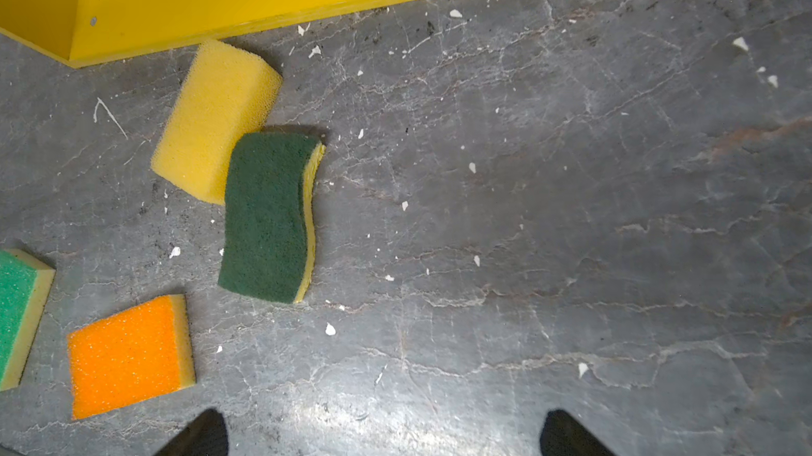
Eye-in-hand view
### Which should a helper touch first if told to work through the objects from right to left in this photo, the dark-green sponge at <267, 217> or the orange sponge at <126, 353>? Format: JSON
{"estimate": "the dark-green sponge"}

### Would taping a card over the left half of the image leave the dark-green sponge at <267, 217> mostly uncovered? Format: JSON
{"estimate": "no"}

